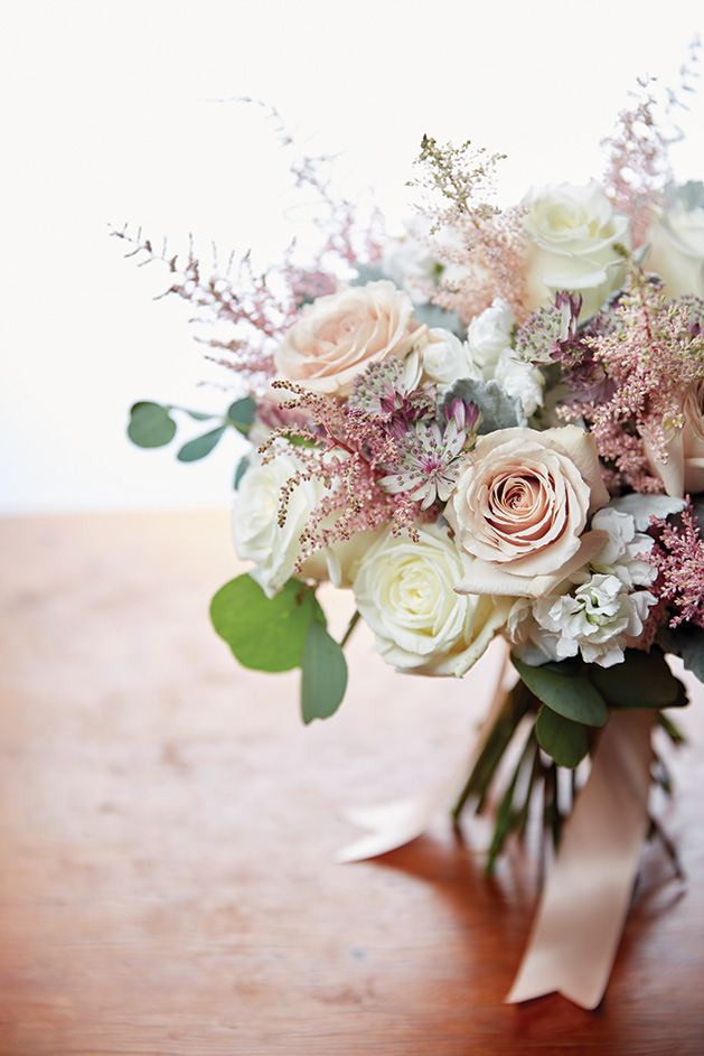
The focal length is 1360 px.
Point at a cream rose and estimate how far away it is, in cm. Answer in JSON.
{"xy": [526, 508], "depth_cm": 55.3}
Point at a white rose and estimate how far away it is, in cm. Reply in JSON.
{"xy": [423, 604], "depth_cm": 58.5}
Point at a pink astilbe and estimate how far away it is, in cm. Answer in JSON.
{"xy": [646, 147], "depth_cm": 62.6}
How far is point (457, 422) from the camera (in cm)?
56.5
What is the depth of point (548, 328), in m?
0.574
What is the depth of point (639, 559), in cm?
55.9
